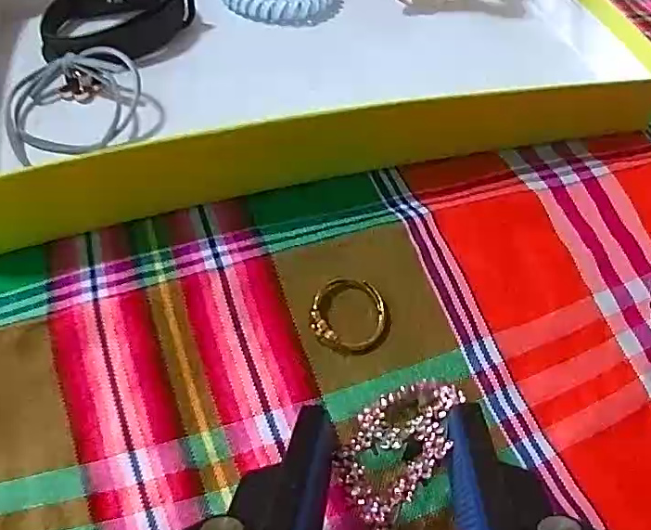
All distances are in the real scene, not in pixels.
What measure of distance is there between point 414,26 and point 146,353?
182 mm

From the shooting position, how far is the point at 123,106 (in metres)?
0.192

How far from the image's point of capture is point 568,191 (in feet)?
0.633

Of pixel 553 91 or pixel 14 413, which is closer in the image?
pixel 14 413

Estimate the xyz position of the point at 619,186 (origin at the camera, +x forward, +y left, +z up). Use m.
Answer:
(0.197, -0.112, 0.031)

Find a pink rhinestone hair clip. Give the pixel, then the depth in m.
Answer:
(395, 444), 0.127 m

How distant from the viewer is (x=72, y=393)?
0.136 metres

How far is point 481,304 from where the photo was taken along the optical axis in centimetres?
16.3

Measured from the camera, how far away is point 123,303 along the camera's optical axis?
151 mm

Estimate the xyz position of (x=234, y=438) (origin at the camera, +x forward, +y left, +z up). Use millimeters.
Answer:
(136, 23, -43)

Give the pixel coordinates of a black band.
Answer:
(117, 12)

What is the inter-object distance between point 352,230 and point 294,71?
0.078 m

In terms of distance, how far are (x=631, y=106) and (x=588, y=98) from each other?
32 mm

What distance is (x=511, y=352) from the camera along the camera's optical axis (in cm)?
15.6

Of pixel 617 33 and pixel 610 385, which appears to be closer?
pixel 610 385

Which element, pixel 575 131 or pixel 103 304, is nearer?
pixel 103 304

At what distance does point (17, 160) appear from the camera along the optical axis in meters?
0.175

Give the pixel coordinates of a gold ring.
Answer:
(349, 316)

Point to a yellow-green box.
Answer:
(247, 179)

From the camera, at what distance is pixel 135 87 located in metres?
0.180

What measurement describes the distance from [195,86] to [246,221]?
64 millimetres
